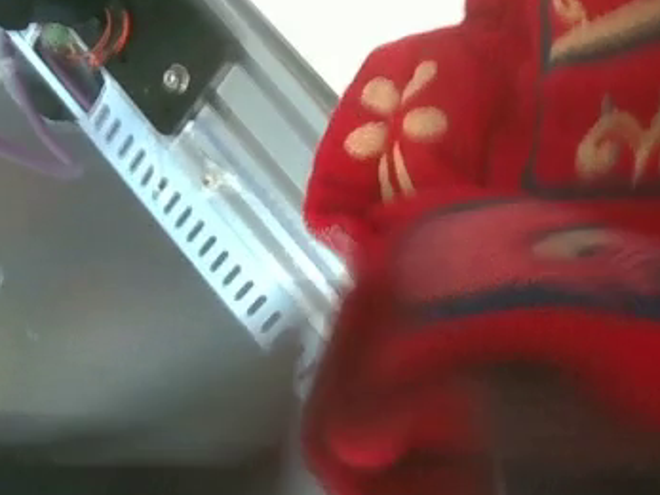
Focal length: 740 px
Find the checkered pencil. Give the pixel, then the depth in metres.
Checkered pencil not visible.
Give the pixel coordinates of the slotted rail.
(193, 225)
